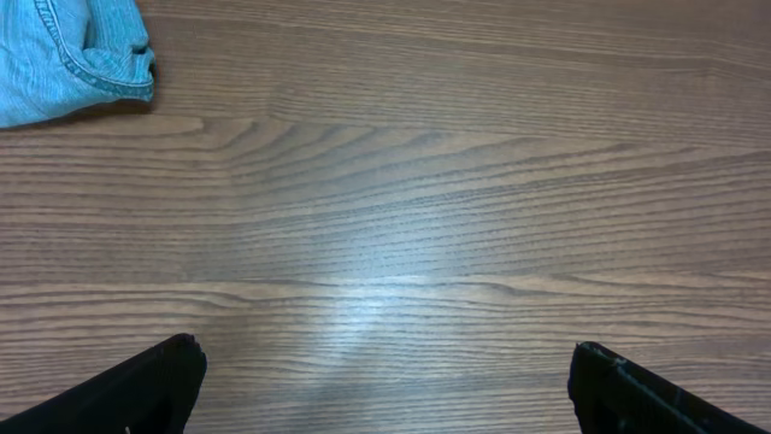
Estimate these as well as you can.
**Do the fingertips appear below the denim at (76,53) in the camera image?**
Yes.

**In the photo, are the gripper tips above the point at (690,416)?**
Yes.

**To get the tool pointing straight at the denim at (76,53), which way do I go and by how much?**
Left by 7.5 inches; up by 2.3 inches.

